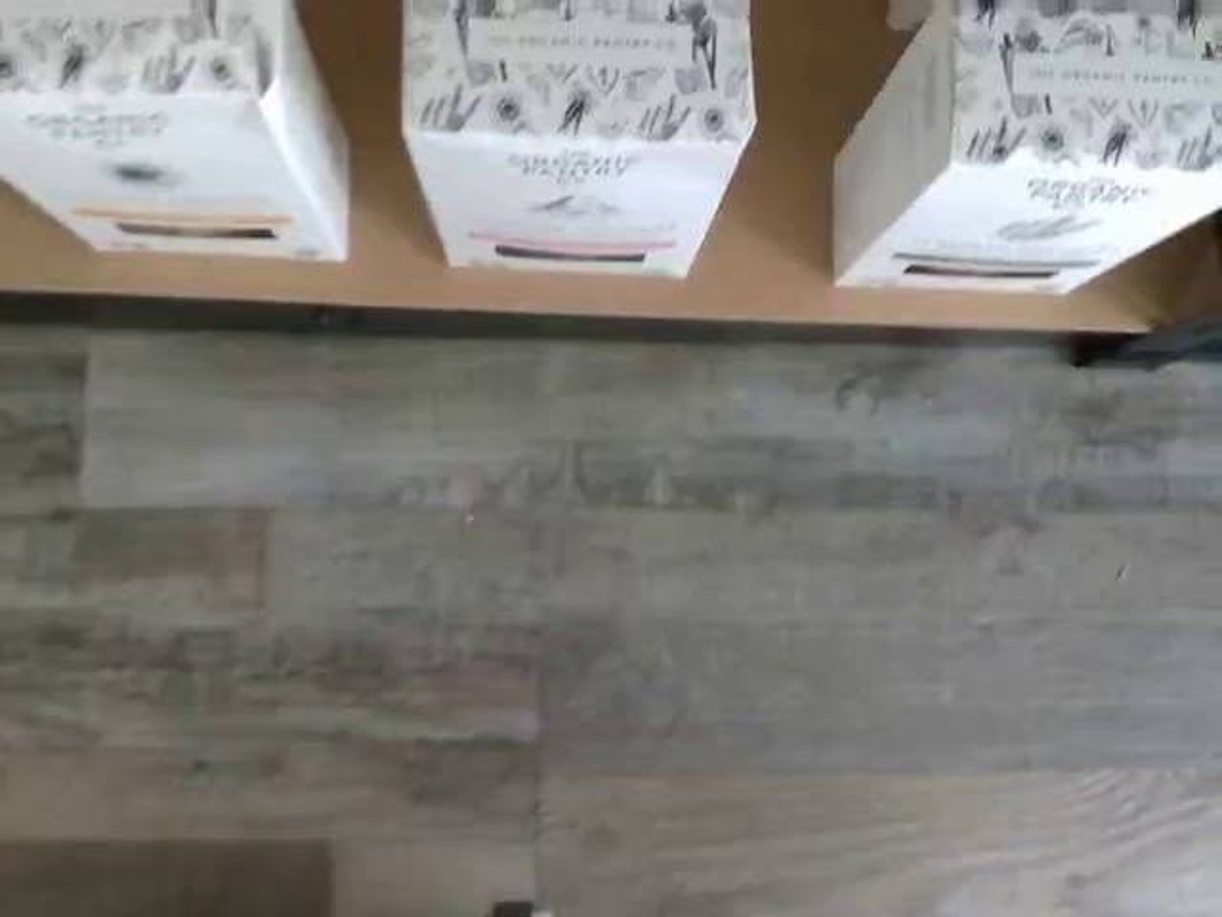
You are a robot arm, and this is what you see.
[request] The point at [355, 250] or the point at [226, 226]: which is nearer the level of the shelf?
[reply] The point at [355, 250].
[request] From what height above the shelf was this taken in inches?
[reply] 22.5 inches.
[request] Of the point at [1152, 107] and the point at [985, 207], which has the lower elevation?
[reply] The point at [985, 207].
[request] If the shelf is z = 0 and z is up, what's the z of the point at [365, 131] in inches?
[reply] 0.0 inches.
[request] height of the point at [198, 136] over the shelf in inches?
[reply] 5.9 inches.
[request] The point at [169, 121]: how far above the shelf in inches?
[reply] 6.4 inches.
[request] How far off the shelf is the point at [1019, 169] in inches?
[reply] 7.0 inches.
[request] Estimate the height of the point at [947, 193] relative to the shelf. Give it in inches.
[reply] 6.0 inches.
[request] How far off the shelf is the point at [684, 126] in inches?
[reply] 7.2 inches.
